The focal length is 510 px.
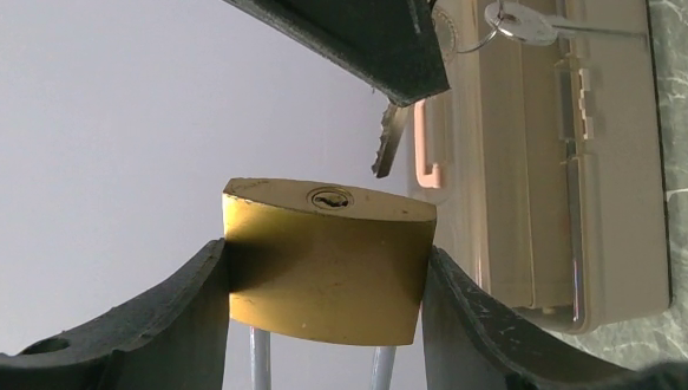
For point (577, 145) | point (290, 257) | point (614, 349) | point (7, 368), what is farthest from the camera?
point (614, 349)

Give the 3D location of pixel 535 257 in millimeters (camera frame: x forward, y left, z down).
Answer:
(470, -179, 58)

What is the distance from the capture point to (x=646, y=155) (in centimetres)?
49.7

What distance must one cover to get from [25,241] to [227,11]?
41.1 cm

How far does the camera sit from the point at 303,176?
28.98 inches

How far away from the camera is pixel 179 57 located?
71.6 cm

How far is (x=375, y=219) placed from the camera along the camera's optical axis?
128 mm

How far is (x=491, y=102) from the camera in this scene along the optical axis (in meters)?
0.480

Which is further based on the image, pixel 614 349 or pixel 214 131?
pixel 214 131

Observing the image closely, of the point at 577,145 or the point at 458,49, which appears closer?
the point at 577,145

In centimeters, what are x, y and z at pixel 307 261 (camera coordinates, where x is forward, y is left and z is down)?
(13.4, 0.9, 1.8)

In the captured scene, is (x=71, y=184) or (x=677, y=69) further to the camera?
(x=71, y=184)

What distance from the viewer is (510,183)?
473mm

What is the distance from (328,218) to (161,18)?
2.250 feet

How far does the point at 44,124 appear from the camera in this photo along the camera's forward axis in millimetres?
676

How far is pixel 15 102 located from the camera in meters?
0.672

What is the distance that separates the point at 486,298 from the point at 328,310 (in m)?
0.052

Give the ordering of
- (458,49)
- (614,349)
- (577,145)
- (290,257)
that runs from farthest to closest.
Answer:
(614,349) > (458,49) > (577,145) > (290,257)

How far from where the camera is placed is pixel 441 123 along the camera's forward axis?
1.790 ft

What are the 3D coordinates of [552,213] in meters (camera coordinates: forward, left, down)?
(0.478, -0.199, 0.017)

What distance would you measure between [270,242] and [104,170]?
629mm

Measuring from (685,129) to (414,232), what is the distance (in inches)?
18.68

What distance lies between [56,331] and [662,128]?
75.3cm
